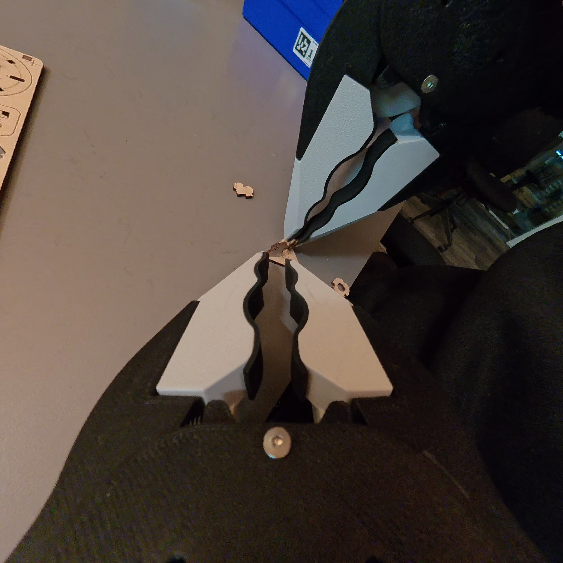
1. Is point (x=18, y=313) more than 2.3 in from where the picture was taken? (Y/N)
Y
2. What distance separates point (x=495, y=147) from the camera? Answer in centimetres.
I'd say 166.5 cm.
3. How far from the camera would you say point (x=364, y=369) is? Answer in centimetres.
It's 7.0 cm away.
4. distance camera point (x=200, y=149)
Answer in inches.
It's roughly 7.9 in from the lens.
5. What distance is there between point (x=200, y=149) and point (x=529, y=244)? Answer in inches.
~10.9 in
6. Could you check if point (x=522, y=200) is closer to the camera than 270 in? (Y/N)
Y
